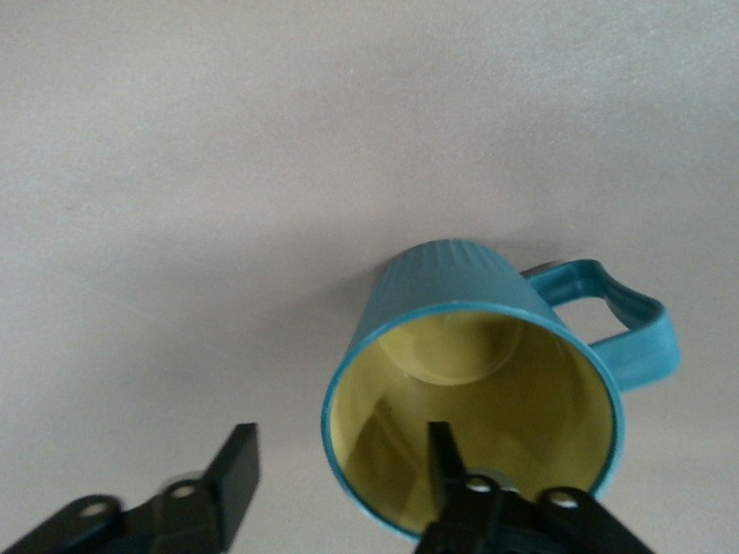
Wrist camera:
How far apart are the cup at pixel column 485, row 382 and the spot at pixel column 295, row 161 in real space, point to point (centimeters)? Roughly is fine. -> It comes to 13 cm.
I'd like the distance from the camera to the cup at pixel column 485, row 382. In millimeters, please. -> Maybe 203 mm.
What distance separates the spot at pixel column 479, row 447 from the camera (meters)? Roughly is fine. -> 0.17 m, roughly.
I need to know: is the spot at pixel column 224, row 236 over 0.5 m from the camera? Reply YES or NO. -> NO
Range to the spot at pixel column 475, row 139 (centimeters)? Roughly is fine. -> Around 19 cm.
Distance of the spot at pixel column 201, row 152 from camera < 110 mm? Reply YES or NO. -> NO
